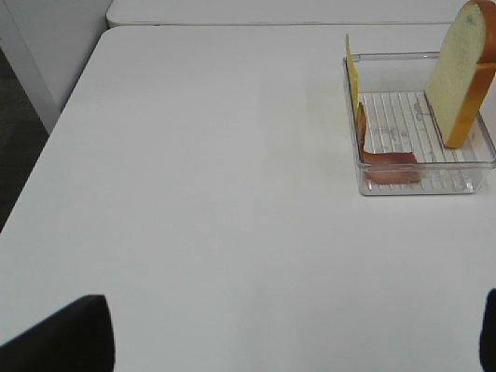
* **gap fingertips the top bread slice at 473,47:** 42 centimeters
